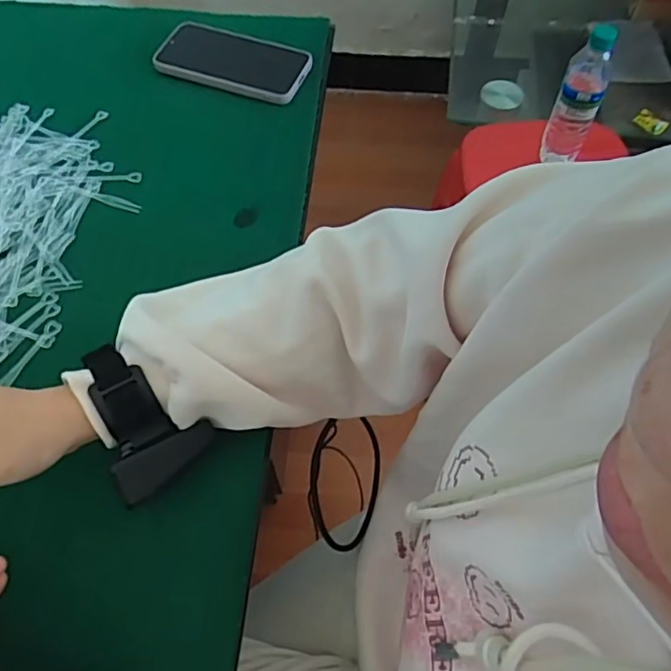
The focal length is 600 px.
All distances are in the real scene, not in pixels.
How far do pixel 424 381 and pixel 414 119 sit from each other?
137.3 centimetres

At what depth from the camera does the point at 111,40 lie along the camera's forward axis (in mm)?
628

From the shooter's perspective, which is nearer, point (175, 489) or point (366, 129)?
point (175, 489)

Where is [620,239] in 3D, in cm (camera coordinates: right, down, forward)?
(12.7, -4.3, 26.6)

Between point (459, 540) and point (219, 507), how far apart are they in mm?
172

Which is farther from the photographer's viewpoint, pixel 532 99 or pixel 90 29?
pixel 532 99

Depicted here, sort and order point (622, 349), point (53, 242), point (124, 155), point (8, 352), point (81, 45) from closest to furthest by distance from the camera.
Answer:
point (622, 349) < point (8, 352) < point (53, 242) < point (81, 45) < point (124, 155)

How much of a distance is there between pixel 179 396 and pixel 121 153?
416 mm

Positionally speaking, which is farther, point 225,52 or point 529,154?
point 529,154

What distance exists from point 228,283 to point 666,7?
3.703ft

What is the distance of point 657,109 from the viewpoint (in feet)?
3.429

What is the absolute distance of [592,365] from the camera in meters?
0.274

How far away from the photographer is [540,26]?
53.39 inches

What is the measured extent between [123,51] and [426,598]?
591 mm

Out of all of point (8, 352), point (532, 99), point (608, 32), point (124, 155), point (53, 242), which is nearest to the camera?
point (8, 352)

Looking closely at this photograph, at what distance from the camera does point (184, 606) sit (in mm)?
388

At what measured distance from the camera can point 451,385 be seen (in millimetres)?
389

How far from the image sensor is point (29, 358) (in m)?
0.469

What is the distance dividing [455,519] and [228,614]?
17.2 cm

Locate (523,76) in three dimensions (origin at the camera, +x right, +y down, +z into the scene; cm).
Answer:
(45.3, -62.4, 144.6)

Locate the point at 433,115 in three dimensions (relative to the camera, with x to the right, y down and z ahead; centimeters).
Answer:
(27.0, -60.3, 164.7)

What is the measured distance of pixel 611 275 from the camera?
0.882 feet

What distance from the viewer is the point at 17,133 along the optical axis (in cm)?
59.0
